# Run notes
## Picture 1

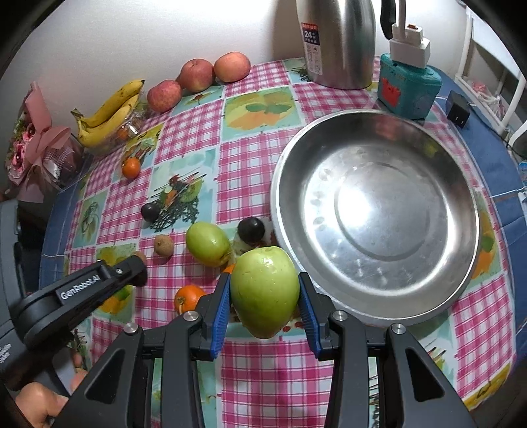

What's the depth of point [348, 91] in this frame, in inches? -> Roughly 10.2 inches.
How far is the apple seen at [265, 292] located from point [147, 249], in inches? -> Roughly 8.2 inches.
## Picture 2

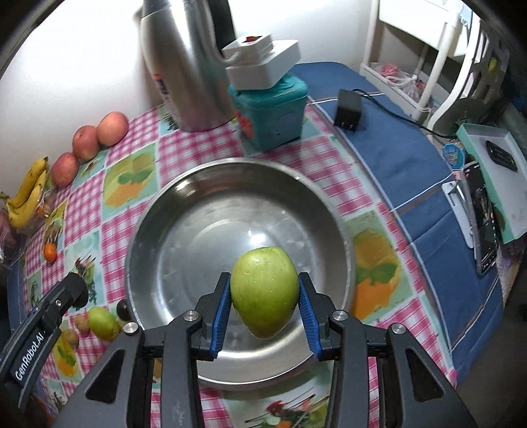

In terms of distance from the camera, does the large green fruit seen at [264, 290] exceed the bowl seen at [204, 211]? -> No.
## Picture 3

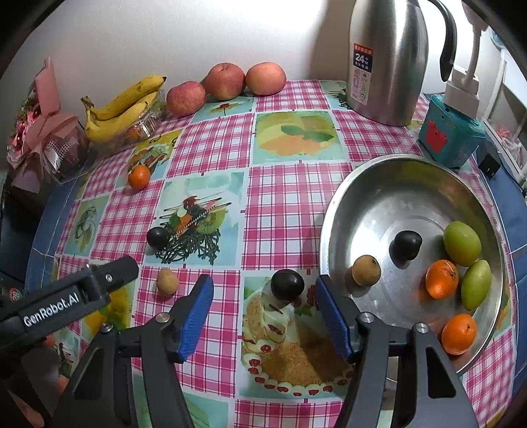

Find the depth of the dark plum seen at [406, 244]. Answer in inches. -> Roughly 5.8 inches.
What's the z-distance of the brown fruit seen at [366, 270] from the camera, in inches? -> Roughly 5.7 inches.
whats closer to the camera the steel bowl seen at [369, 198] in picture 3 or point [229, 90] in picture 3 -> The steel bowl seen at [369, 198] in picture 3.
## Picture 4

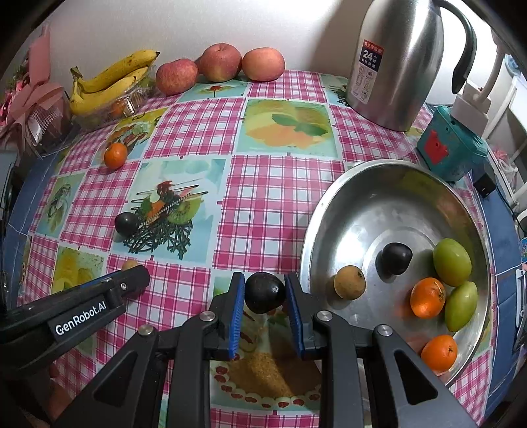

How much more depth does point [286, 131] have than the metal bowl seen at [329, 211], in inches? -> Roughly 2.9 inches.
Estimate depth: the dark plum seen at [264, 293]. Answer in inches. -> Roughly 4.5 inches.
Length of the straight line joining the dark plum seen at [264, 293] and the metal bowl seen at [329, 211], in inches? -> Roughly 3.2 inches.
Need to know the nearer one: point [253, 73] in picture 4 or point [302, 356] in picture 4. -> Point [302, 356] in picture 4.
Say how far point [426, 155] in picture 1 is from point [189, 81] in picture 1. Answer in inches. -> Roughly 17.1 inches.
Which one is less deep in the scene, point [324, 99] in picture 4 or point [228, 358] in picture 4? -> Point [228, 358] in picture 4.
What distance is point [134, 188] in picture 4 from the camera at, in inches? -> Roughly 8.0 inches.
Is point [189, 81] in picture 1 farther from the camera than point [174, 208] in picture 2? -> Yes.
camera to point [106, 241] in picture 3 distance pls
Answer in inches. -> Roughly 9.1 inches.
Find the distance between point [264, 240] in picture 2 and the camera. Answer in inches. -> Roughly 8.5 inches.
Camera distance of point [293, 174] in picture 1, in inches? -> Roughly 7.8 inches.
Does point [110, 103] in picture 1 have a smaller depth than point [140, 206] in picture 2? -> No.
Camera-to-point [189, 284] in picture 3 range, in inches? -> Roughly 7.3 inches.
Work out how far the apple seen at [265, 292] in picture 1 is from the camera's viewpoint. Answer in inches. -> Roughly 3.7 inches.
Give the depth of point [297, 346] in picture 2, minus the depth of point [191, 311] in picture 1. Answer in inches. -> 3.3 inches.
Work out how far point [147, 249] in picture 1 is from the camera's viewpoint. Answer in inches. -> Roughly 9.3 inches.
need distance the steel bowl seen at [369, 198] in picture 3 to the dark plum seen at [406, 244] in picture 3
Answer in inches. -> Roughly 2.4 inches.
